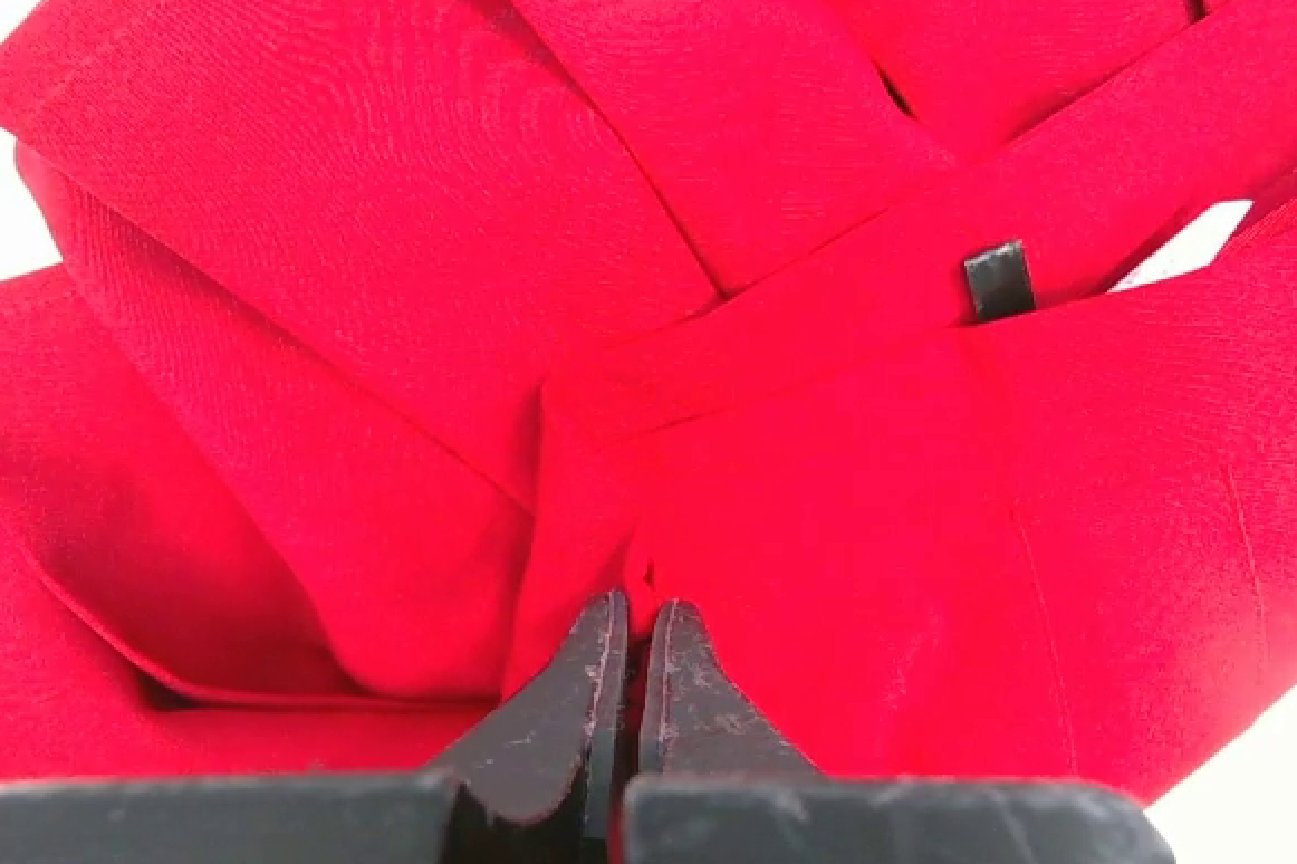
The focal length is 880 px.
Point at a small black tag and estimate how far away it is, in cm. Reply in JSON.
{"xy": [998, 277], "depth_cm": 16.4}
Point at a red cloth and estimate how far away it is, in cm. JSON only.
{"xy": [483, 300], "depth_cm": 14.9}
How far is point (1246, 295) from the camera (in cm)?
16.2
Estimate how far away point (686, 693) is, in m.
0.100
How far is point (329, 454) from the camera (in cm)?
15.3
